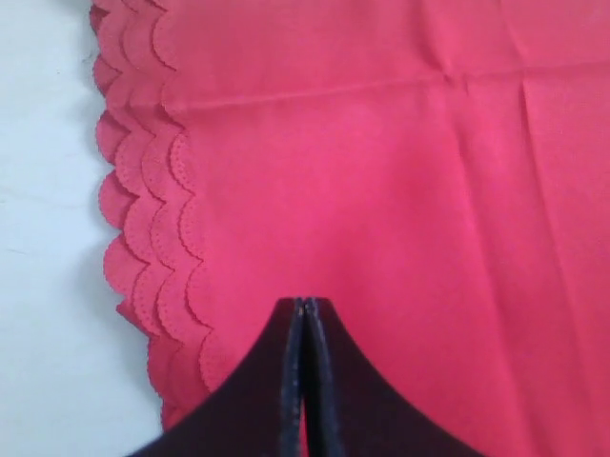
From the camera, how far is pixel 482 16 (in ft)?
0.972

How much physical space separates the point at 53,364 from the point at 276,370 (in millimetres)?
209

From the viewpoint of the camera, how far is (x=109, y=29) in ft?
0.891

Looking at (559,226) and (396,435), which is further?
(559,226)

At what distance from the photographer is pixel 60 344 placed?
0.802ft

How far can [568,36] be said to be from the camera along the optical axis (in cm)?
30.0

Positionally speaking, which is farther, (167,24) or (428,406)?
(167,24)

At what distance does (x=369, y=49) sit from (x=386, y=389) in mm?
245

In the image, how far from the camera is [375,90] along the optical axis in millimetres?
280

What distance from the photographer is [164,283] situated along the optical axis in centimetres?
24.2

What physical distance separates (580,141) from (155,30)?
0.262 m

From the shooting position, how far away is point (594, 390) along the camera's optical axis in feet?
0.865

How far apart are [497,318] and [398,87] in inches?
5.67

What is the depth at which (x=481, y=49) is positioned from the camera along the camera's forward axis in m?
0.292

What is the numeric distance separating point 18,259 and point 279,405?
23.0cm

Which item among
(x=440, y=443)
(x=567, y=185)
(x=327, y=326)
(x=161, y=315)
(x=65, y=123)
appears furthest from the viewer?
(x=567, y=185)

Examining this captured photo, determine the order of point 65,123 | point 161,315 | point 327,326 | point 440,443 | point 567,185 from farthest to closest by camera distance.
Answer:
1. point 567,185
2. point 65,123
3. point 161,315
4. point 327,326
5. point 440,443

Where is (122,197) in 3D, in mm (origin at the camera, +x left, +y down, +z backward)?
(98, -5, -255)

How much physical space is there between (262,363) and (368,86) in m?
0.225

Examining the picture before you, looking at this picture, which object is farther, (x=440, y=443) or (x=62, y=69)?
(x=62, y=69)

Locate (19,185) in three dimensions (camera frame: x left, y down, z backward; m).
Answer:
(0.152, -0.012, -0.255)

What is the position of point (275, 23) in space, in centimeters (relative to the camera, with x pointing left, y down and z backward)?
(1.6, -11.0, -28.3)

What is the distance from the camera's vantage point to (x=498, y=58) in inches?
11.50
